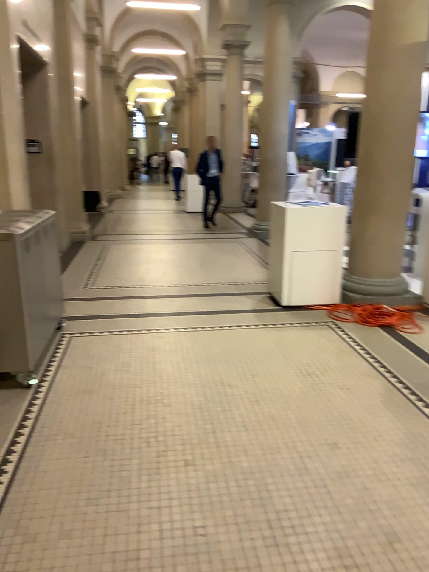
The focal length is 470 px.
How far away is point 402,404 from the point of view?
9.43ft

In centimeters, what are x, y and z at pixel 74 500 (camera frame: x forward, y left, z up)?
(205, 60, -95)

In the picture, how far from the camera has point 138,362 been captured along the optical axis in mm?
3443

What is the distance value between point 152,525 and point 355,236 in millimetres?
3570

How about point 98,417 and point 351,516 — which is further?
point 98,417

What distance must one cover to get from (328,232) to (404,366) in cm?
164

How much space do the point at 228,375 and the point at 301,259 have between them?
178cm

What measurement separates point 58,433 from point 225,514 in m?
1.06

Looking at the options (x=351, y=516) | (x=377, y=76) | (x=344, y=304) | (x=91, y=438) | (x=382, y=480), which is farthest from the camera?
(x=344, y=304)

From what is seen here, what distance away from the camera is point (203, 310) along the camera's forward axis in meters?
4.59

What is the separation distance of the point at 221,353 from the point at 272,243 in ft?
5.47

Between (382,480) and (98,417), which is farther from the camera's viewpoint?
(98,417)

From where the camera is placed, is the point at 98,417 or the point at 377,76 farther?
the point at 377,76

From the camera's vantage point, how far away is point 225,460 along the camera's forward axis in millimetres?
2338

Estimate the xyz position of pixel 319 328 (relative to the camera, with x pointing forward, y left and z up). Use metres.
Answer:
(4.14, -0.92, -0.42)

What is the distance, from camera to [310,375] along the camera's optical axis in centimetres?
325

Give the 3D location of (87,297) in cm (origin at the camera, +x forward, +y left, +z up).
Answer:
(483, 129, -18)

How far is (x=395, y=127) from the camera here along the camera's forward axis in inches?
172

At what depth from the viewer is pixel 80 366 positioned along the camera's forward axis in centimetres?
336

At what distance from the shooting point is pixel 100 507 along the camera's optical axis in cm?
202

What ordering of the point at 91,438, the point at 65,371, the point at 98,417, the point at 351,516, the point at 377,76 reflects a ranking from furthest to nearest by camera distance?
1. the point at 377,76
2. the point at 65,371
3. the point at 98,417
4. the point at 91,438
5. the point at 351,516

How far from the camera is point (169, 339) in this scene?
12.7 ft

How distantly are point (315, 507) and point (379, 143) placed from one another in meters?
3.47
